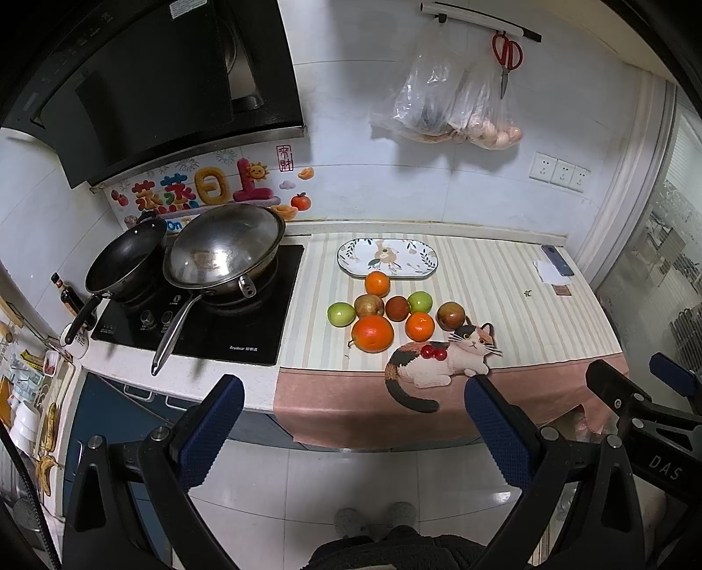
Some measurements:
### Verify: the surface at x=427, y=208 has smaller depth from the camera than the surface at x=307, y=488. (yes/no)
Yes

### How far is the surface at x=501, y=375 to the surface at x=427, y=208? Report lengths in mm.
Around 527 mm

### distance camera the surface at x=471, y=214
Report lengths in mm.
Around 774 mm

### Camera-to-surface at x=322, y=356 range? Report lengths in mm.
Around 553 mm

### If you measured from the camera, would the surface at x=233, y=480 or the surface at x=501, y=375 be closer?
The surface at x=501, y=375

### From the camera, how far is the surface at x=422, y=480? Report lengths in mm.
Around 969 mm

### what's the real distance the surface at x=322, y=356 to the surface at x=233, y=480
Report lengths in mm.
Around 967 mm

